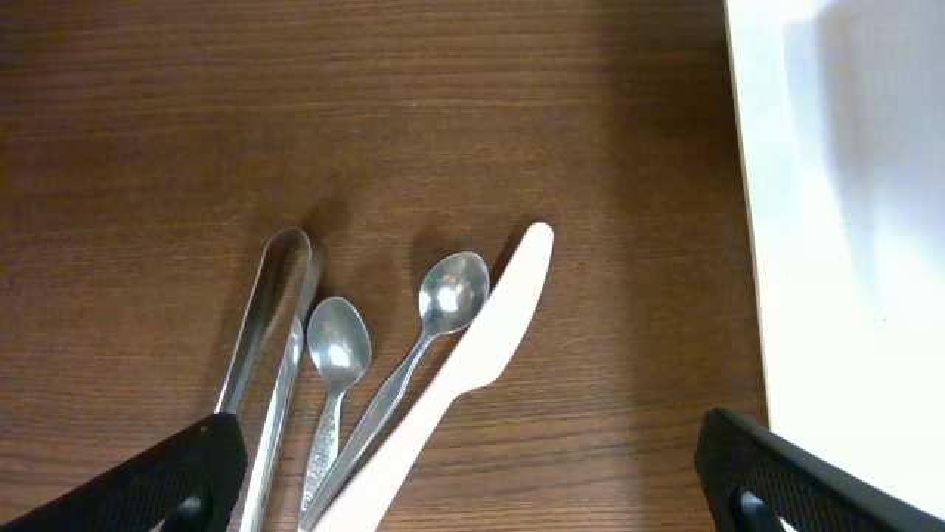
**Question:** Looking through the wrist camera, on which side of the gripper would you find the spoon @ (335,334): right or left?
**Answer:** Left

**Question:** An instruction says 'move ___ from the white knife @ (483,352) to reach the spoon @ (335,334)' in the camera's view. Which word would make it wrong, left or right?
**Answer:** Right

